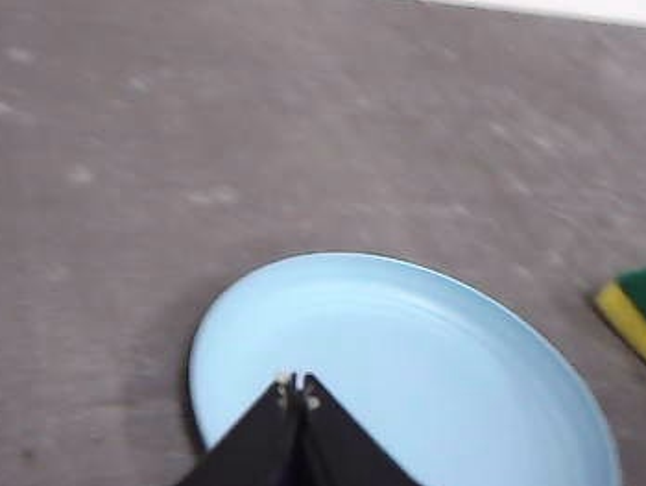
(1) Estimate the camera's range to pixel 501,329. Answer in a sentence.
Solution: Pixel 501,329 has a depth from the camera of 46.4 centimetres.
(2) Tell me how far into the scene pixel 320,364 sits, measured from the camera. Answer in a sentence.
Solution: The camera is separated from pixel 320,364 by 42.2 centimetres.
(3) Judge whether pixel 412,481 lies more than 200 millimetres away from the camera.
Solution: nope
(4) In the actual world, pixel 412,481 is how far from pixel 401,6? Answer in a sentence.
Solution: The segment joining pixel 412,481 and pixel 401,6 has a length of 82.8 centimetres.
